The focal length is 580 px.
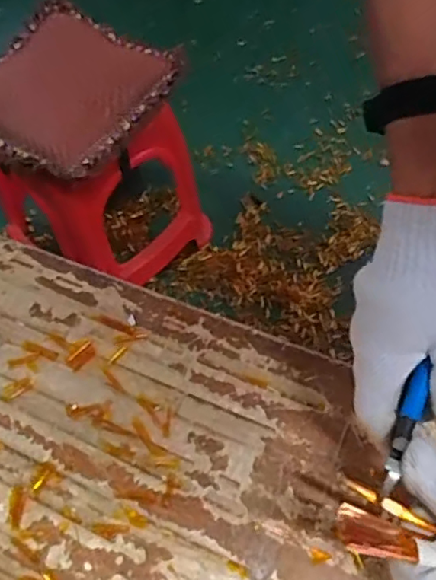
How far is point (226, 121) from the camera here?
158.2 centimetres

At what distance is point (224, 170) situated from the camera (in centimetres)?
157.0

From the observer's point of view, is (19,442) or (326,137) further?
(326,137)

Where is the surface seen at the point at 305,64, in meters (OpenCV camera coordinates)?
(0.263, -0.684, 1.734)

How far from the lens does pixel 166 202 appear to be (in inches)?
58.27

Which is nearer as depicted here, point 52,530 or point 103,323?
point 52,530

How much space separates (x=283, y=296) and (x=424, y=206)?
100.0 centimetres

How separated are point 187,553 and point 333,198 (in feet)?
3.89

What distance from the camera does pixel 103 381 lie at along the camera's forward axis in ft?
1.50

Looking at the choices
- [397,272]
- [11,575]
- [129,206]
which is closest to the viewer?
[397,272]

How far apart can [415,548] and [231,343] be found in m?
0.20

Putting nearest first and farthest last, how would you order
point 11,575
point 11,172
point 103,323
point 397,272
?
1. point 397,272
2. point 11,575
3. point 103,323
4. point 11,172

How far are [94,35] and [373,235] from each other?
0.76m

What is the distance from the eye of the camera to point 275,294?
1.31m

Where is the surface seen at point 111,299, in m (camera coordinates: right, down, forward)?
(-0.091, 0.008, 0.490)

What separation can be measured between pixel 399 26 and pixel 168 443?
1.045 ft

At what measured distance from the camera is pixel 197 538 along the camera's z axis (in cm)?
40.2

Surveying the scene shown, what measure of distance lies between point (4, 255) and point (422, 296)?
1.204ft

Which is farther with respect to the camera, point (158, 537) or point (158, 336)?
point (158, 336)

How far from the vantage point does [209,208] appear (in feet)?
5.05

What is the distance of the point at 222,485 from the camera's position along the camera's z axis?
41.8 cm

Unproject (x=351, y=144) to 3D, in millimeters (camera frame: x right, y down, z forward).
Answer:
(363, -398, 1566)

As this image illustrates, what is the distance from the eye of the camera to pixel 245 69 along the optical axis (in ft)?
5.52
